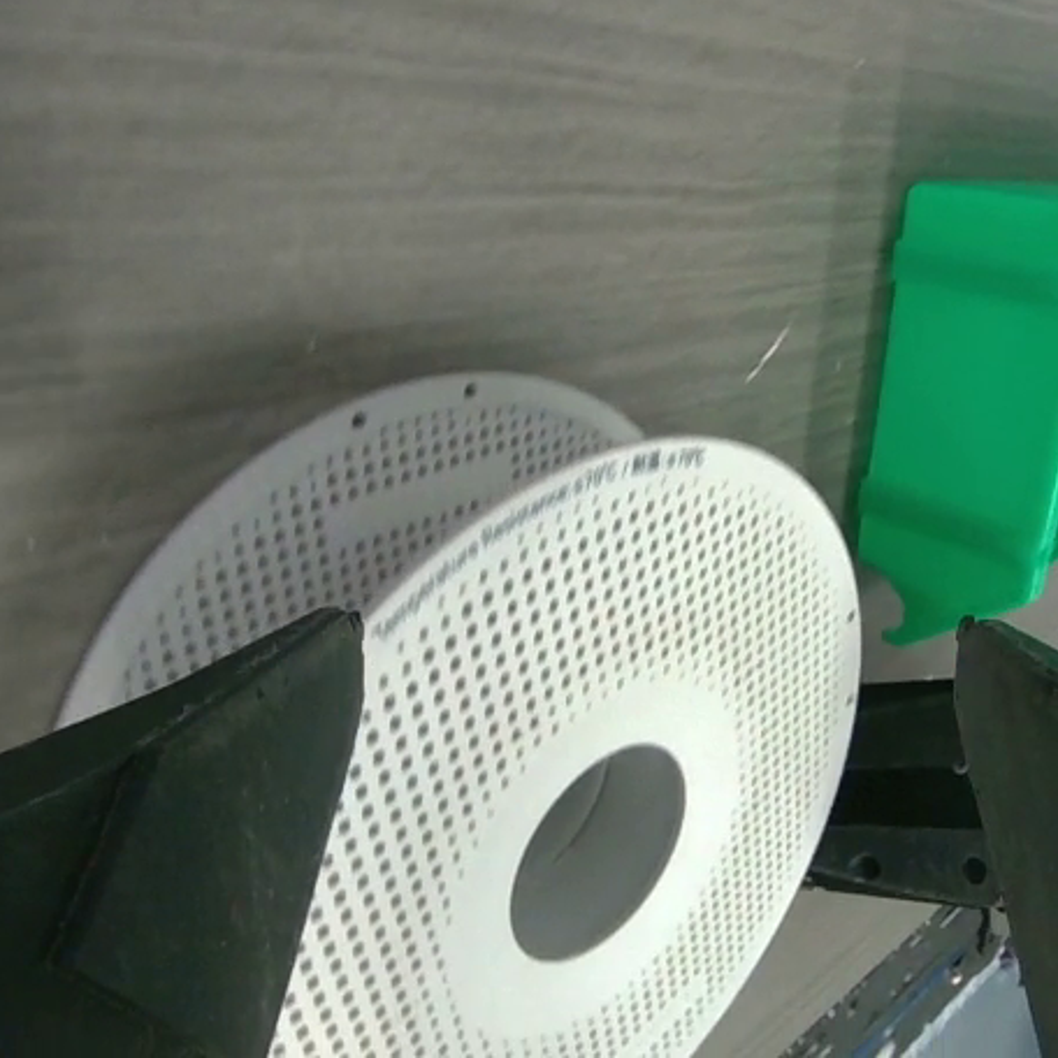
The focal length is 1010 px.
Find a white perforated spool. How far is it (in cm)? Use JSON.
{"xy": [307, 534], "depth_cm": 22.2}
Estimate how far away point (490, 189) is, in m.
0.230
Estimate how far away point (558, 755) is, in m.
0.204
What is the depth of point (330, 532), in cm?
22.6
